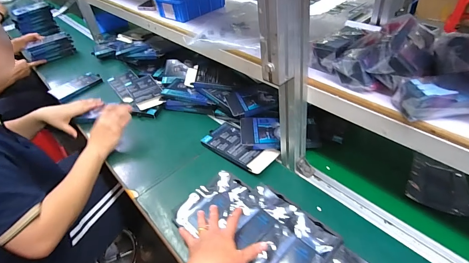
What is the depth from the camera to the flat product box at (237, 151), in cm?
70.3
